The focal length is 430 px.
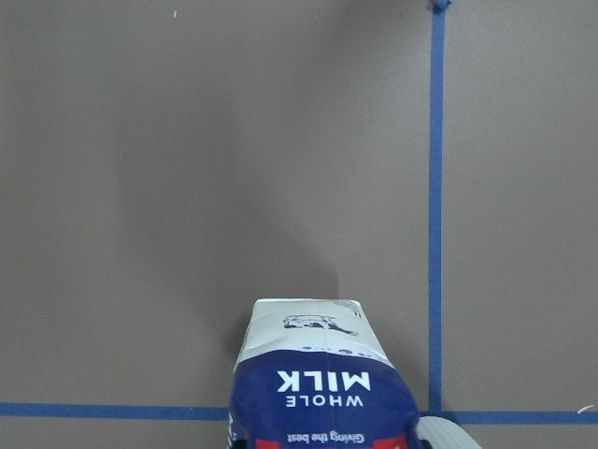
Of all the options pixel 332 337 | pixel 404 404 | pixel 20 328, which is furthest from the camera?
pixel 20 328

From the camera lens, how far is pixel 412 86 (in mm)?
338

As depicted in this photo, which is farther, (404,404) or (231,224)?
(231,224)

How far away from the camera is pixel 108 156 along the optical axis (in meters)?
0.33

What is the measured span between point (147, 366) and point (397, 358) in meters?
0.19

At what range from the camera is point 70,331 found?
0.33 m

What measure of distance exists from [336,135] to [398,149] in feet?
0.16

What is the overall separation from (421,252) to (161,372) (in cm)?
21.9

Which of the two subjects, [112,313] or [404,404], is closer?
[404,404]

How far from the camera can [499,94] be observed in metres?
0.34

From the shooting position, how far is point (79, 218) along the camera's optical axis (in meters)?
0.33

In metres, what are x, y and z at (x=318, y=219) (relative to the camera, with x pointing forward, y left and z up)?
(0.334, -0.014, 0.006)

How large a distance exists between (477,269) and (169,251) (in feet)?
0.78

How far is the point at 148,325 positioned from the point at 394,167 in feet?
0.73

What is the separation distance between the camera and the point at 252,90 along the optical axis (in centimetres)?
33.3

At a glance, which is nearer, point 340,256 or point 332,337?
point 332,337

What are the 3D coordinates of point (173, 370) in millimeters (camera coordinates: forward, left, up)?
(329, 95, -109)

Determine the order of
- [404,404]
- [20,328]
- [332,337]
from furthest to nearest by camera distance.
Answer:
[20,328], [332,337], [404,404]

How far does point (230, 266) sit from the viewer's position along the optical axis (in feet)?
1.09

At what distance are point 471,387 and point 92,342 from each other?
0.29 metres

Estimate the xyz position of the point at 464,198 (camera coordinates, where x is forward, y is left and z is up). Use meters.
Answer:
(0.339, -0.129, 0.022)

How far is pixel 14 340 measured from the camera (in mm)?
325

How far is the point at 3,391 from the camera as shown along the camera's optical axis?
0.32m
